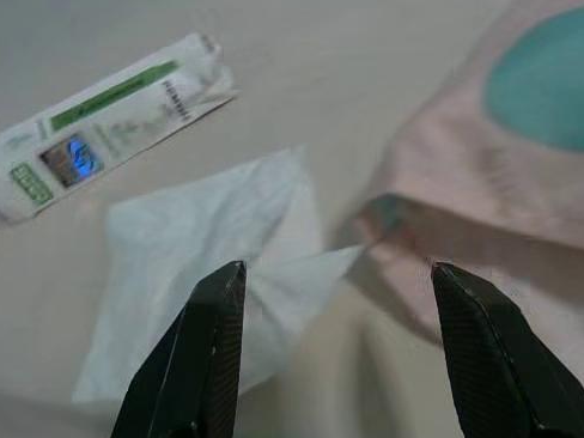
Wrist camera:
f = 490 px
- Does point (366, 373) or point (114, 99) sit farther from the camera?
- point (114, 99)
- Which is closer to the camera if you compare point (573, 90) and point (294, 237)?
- point (573, 90)
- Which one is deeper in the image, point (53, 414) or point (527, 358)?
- point (53, 414)
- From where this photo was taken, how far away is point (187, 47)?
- 278 mm
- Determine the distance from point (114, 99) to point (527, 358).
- 245 mm
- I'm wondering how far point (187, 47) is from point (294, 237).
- 144 mm
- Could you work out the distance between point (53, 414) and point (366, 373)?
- 126 mm
